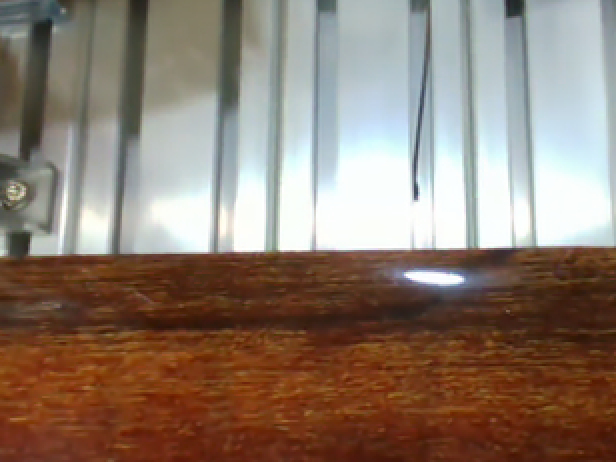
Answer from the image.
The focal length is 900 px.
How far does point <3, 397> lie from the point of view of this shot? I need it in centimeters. 34.9
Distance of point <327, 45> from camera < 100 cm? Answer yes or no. Yes
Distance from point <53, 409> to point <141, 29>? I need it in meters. 0.161
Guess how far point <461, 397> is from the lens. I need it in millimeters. 331
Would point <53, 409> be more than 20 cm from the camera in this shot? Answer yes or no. Yes
